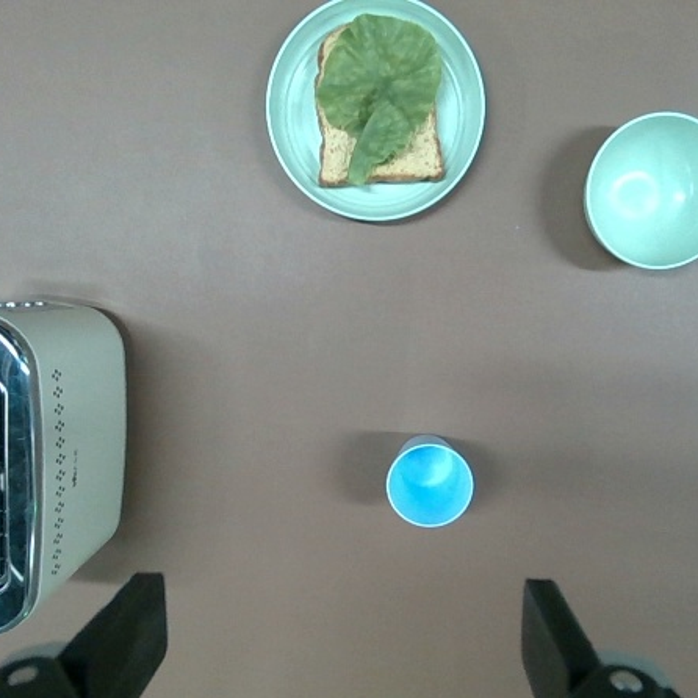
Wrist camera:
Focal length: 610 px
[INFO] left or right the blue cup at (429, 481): Right
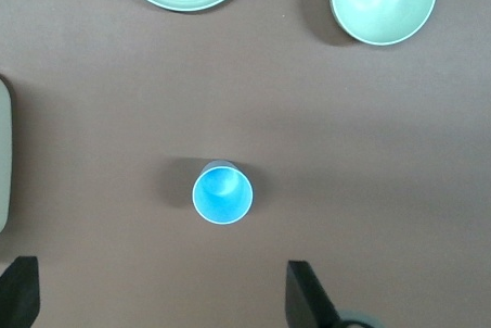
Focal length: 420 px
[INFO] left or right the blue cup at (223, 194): Right
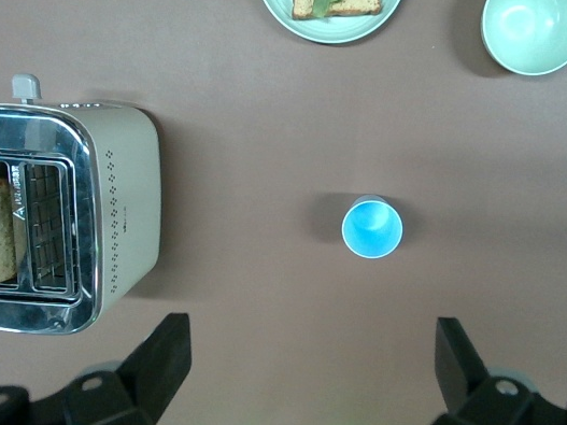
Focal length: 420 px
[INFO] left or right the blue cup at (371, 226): Right
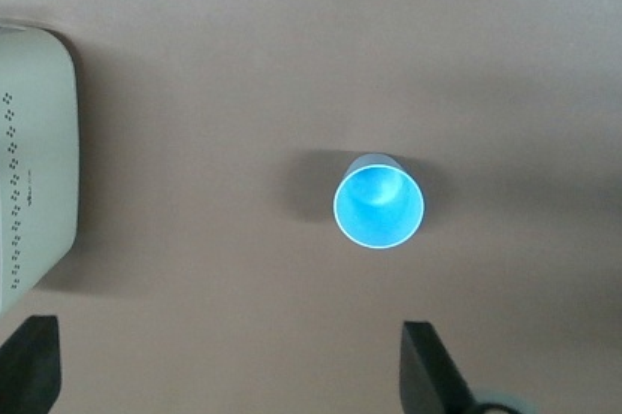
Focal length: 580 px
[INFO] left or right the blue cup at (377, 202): Right
